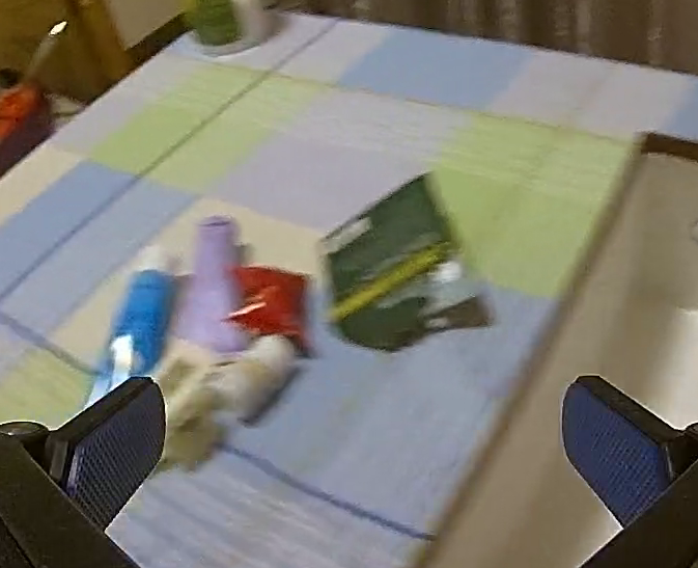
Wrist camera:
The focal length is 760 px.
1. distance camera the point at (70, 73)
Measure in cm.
134.7 centimetres.
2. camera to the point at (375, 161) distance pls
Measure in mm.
600 millimetres.
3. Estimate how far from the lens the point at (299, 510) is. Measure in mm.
392 millimetres.
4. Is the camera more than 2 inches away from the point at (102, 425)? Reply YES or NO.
YES.
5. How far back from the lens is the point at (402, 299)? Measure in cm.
46.6 centimetres.
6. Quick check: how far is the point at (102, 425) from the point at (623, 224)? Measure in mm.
309 millimetres.
